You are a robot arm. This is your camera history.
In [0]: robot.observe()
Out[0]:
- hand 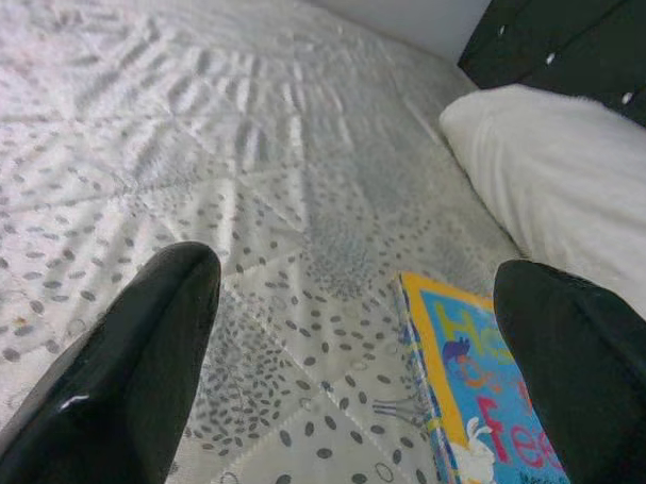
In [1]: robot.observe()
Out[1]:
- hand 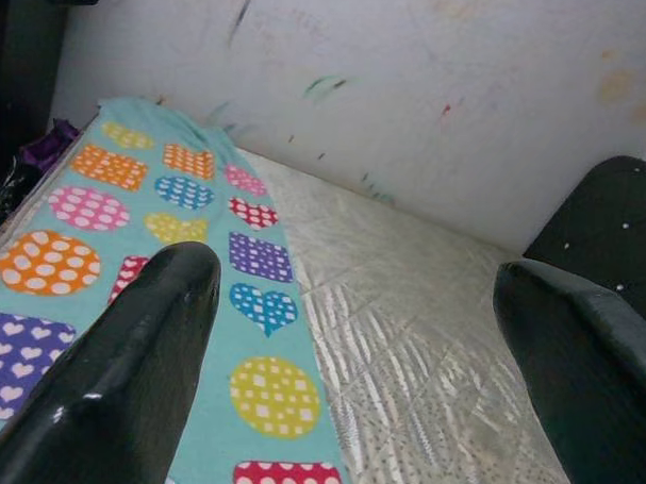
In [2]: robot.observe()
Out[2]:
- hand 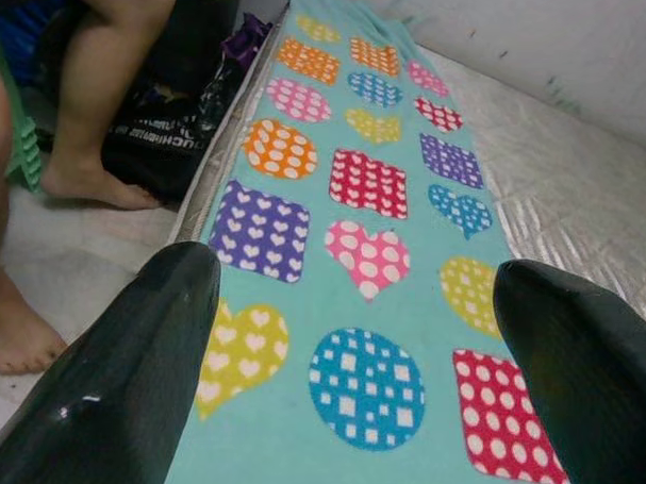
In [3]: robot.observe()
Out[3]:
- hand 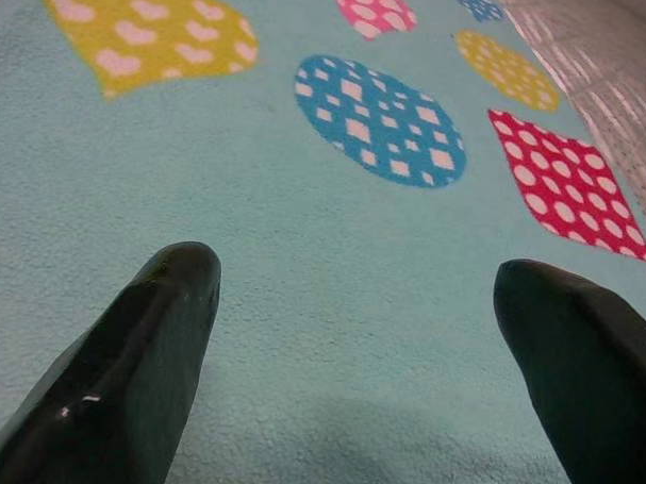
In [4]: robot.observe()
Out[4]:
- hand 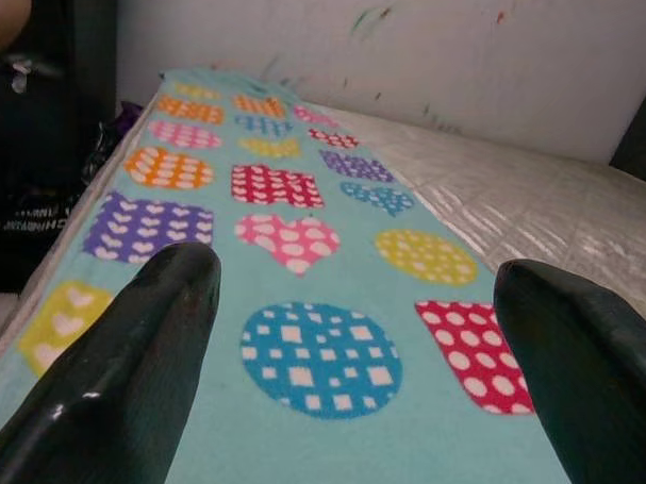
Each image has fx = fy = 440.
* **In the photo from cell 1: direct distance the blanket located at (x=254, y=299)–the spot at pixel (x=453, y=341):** 18 inches
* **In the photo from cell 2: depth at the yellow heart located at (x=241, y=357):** 16 inches
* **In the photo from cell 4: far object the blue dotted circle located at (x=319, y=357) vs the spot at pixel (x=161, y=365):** the blue dotted circle located at (x=319, y=357)
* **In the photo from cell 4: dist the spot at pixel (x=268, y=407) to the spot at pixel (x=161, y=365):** 9 inches
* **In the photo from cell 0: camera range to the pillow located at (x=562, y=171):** 19 inches
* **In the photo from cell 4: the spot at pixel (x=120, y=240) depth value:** 16 inches
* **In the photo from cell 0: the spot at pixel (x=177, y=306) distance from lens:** 3 inches
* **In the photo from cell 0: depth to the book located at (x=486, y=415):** 11 inches
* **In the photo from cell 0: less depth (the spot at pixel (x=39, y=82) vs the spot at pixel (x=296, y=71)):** the spot at pixel (x=39, y=82)
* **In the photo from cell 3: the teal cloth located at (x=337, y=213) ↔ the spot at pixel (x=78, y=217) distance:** 4 inches
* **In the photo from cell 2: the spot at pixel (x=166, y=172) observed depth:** 39 inches
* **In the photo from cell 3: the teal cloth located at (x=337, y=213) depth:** 8 inches
